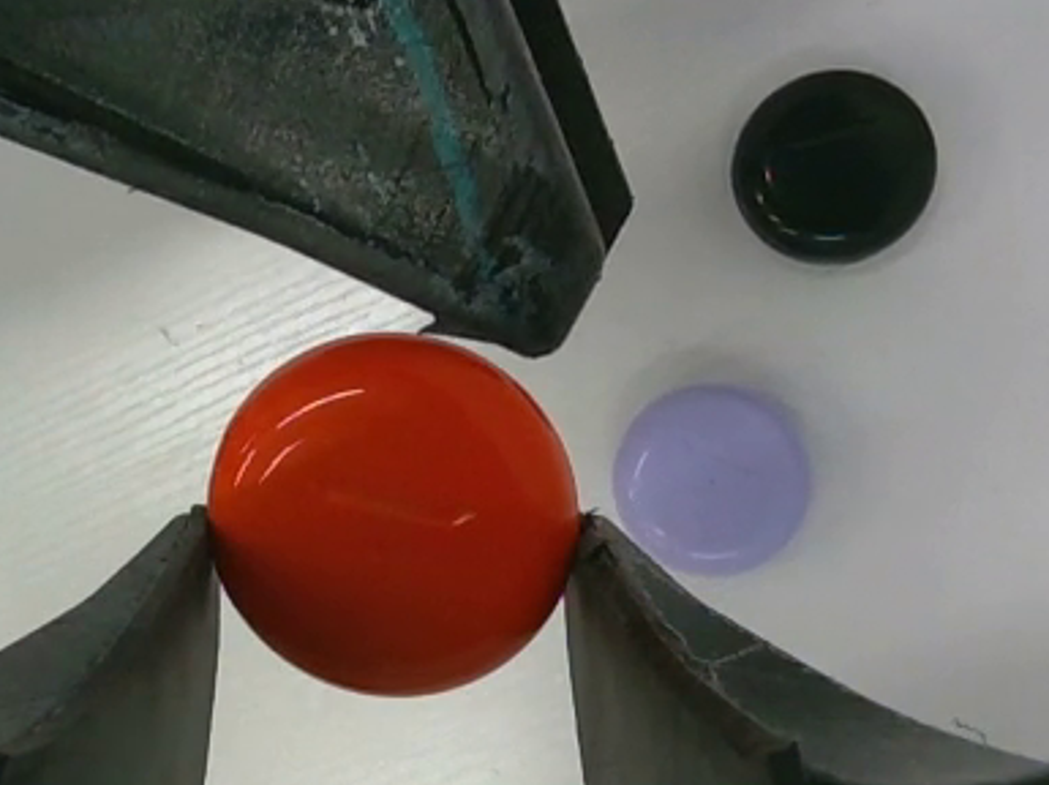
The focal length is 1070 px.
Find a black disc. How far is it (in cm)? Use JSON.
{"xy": [835, 164], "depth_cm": 26.2}
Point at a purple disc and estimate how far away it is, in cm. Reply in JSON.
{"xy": [712, 478], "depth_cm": 26.4}
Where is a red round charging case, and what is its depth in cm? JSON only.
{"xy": [393, 497], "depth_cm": 13.1}
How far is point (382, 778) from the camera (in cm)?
29.8
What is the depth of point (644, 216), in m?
0.290
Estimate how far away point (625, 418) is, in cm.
28.9
